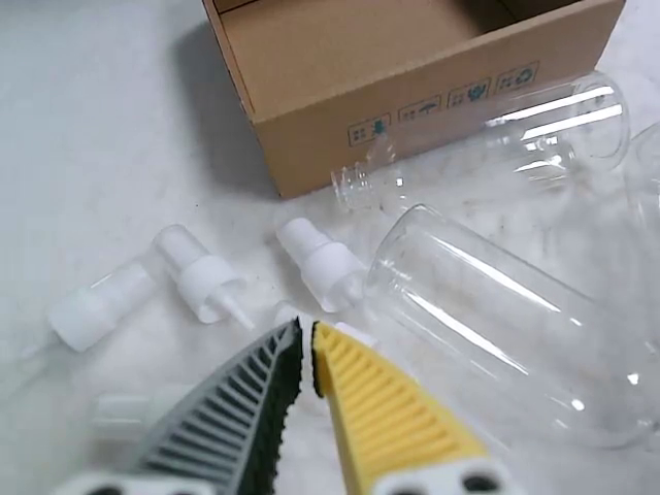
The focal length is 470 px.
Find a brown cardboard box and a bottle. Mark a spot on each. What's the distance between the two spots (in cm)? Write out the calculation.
Brown cardboard box: pixel (328, 72), depth ≈ 21.4 cm
Bottle: pixel (541, 356), depth ≈ 16.3 cm
Offset in the image plane ≈ 13.8 cm
Depth offset = 21.4 - 16.3 = 5.1 cm
Total distance = √(offset in the image plane² + depth offset²) = √(13.8² + 5.1²) = 14.7 cm
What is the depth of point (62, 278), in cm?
18.5
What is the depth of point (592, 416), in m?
0.155
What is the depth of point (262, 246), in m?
0.184
